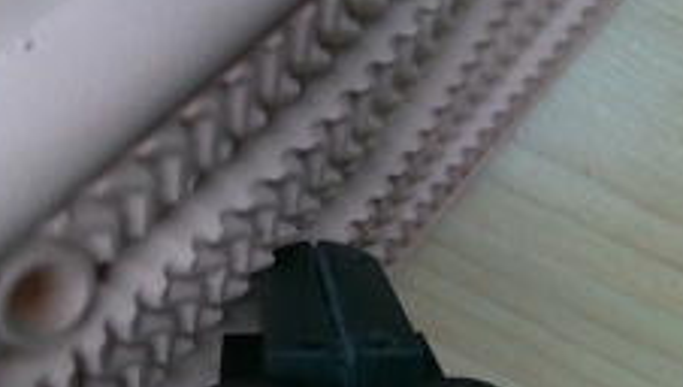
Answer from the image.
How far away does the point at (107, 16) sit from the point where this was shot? roughly 73 millimetres
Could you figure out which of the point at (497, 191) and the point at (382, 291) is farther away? the point at (497, 191)
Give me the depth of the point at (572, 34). roughly 159 millimetres
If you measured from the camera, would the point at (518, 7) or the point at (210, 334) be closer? the point at (210, 334)
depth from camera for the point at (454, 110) roughly 136 millimetres
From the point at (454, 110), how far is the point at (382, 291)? roughly 54 millimetres
